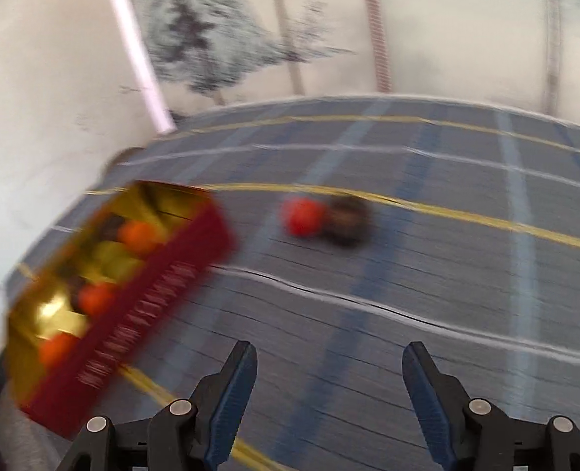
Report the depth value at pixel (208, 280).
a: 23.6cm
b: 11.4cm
a

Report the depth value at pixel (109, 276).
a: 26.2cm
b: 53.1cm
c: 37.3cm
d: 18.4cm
a

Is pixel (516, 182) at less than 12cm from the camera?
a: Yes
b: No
b

